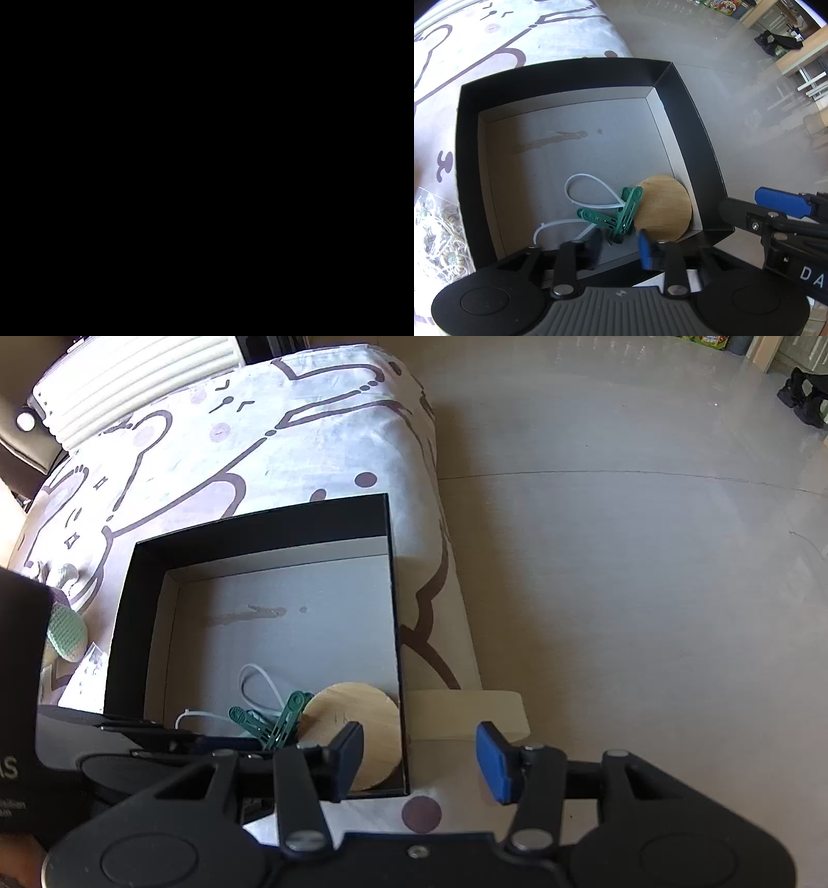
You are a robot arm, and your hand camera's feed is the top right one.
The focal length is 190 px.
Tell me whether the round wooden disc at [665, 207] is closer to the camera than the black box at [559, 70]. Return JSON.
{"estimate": false}
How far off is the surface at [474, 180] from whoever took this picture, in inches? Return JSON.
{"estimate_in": 5.0}
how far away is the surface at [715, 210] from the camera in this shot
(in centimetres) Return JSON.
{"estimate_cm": 16.4}
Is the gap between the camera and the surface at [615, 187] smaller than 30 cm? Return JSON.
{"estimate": true}
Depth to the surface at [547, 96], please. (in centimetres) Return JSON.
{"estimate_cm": 17.2}
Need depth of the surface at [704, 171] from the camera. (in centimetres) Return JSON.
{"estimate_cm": 17.1}
